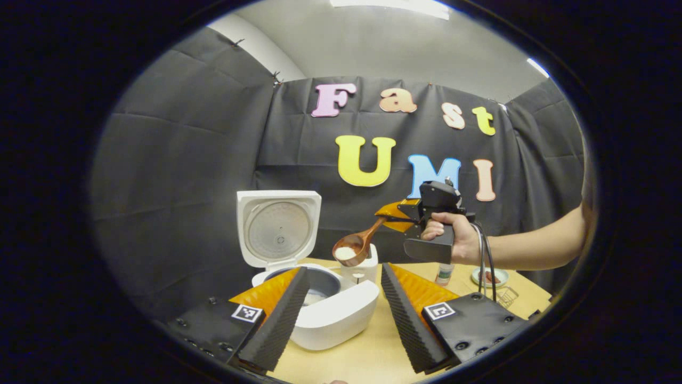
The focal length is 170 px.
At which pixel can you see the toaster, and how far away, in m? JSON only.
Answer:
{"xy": [362, 268], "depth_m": 0.547}

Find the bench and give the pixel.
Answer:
(368, 352)

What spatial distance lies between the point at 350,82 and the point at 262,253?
4.238 ft

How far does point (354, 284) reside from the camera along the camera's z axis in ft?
1.396

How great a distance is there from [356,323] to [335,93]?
136.4cm

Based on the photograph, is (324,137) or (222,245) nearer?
(222,245)

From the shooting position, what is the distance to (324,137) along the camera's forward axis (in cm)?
99.8

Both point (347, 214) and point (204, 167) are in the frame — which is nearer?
point (204, 167)

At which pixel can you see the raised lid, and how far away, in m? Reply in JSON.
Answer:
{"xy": [278, 226], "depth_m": 0.458}

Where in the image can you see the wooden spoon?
[358, 246]

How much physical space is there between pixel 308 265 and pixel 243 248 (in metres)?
0.244

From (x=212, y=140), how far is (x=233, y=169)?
0.780 ft

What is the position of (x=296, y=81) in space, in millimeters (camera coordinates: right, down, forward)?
(-361, -1022, 1020)

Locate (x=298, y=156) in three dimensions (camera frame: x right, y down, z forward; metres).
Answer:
(-0.269, -0.277, 0.999)

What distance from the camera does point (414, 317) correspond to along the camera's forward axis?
0.204 ft

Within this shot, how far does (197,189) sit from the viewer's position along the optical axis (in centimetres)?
59.9

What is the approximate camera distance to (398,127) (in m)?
0.956

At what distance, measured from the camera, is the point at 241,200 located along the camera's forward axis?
1.128ft

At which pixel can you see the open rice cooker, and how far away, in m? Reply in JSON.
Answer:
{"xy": [325, 306], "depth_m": 0.285}

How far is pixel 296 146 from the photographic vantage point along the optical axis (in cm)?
100.3

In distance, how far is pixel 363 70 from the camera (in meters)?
1.864

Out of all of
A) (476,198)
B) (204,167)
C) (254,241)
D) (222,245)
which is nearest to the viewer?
(254,241)
